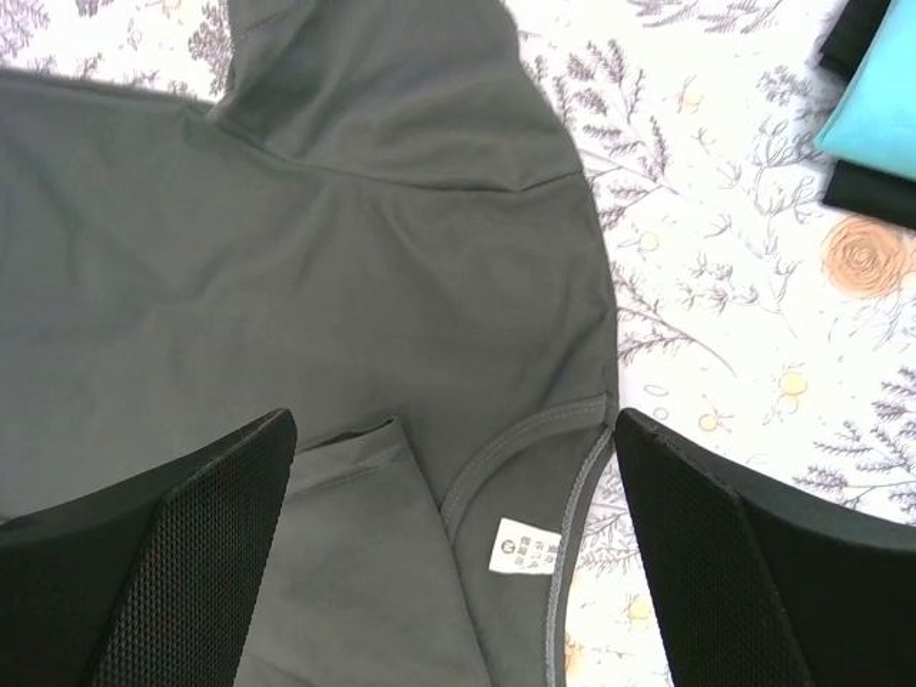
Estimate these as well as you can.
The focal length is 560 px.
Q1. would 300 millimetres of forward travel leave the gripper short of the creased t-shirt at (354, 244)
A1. no

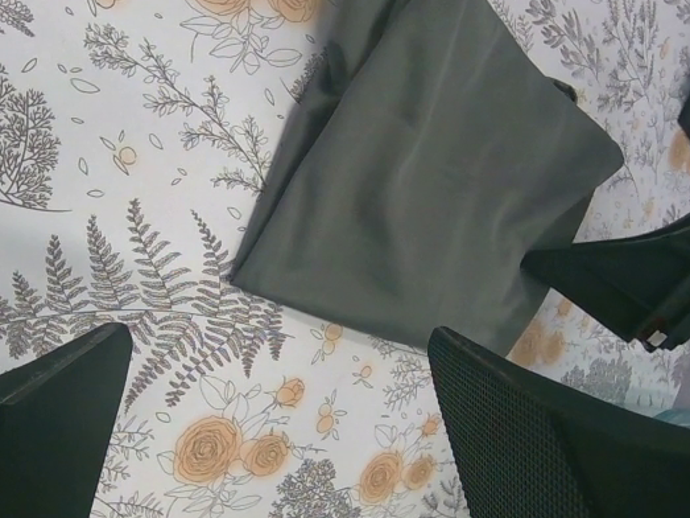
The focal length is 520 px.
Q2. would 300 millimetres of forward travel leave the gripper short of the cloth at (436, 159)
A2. no

